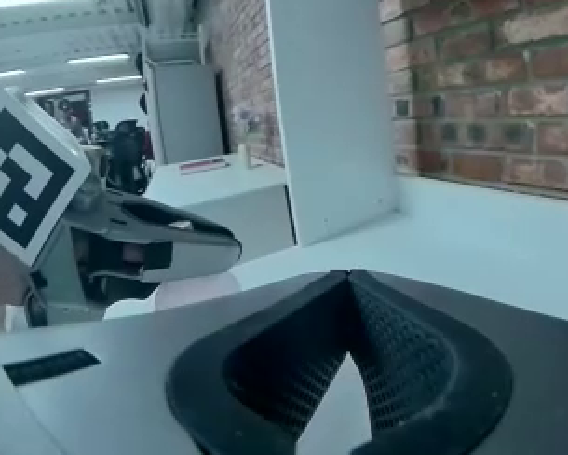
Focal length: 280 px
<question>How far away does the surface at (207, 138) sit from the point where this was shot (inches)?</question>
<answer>Around 90.6 inches.</answer>
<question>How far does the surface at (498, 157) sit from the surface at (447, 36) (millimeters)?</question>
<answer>Straight line: 250 millimeters.</answer>
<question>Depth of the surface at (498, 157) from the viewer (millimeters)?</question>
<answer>Estimated at 384 millimeters.</answer>
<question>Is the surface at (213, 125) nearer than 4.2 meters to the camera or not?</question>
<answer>Yes</answer>
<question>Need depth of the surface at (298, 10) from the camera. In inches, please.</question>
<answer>14.6 inches or so.</answer>
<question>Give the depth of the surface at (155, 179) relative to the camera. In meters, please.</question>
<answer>About 1.416 meters from the camera.</answer>
